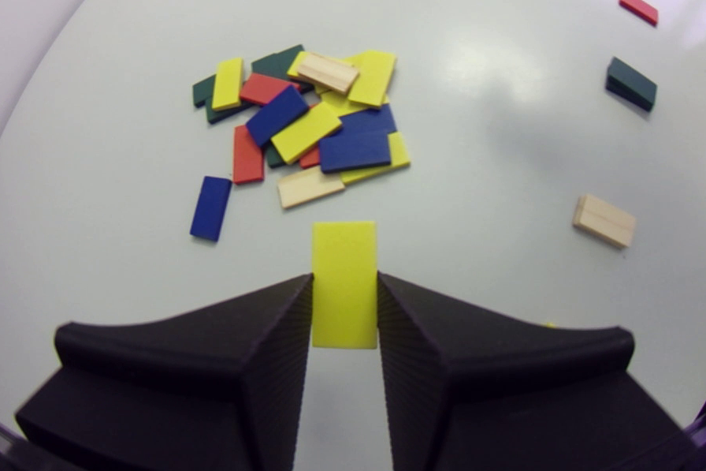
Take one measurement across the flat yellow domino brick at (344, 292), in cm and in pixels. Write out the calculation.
Real size ≈ 5.0 cm
Edge pixels: (344, 348), (345, 221)
Apparent size = √((345 - 344)² + (348 - 221)²) = 127 px
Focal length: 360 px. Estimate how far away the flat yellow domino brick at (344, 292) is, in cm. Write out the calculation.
Distance = focal length × real size / apparent size = 360 × 5.0 / 127 = 14.2 cm
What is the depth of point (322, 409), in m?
0.18
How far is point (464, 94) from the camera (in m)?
0.22
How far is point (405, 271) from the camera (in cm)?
19.4
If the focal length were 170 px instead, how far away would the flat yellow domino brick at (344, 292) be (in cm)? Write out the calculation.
Distance = focal length × real size / apparent size = 170 × 5.0 / 127 = 6.7 cm
